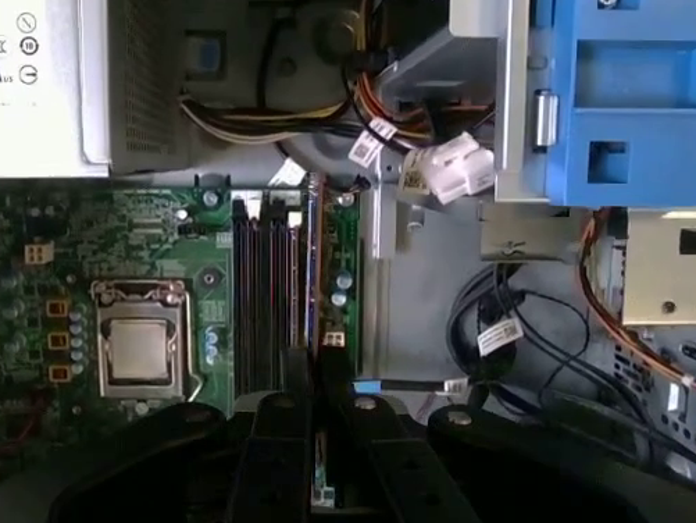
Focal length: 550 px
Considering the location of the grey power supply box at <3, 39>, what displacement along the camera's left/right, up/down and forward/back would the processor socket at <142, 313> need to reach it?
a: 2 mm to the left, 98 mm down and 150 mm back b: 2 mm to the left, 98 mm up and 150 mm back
b
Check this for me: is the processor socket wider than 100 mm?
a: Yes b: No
b
